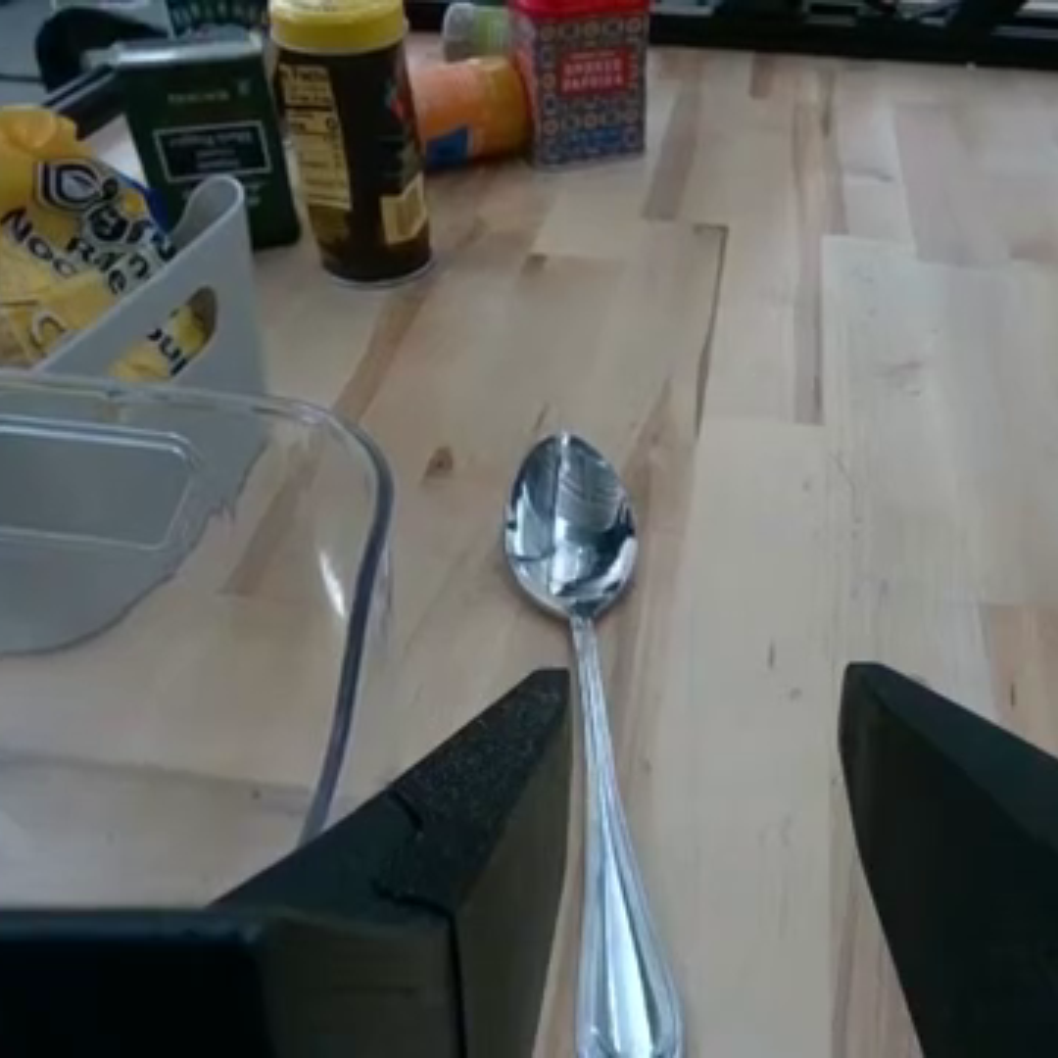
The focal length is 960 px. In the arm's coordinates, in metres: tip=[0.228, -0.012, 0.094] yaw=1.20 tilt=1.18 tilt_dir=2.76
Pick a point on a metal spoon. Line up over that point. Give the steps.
Metal spoon: at (574, 559)
Spot straight below the gripper: (665, 1057)
Offset right in the picture ≈ -0.022 m
Offset up in the picture ≈ 0.125 m
Picture right, in the arm's axes = (cos(yaw), sin(yaw)) = (cos(1.20), sin(1.20)) = (0.362, 0.932)
Picture up, in the arm's axes = (-sin(yaw), cos(yaw)) = (-0.932, 0.362)
Move = offset right · picture right + offset up · picture up = -0.022 · (0.362, 0.932) + 0.125 · (-0.932, 0.362) = (-0.124, 0.025) m
New position = tip + move = (0.228, -0.012) + (-0.124, 0.025) = (0.104, 0.013) m
Distance to move = √((-0.124)² + 0.025²) = 0.126 m
Lined up before moving (within 0.02 m)? 0.126 ≥ 0.02, so no
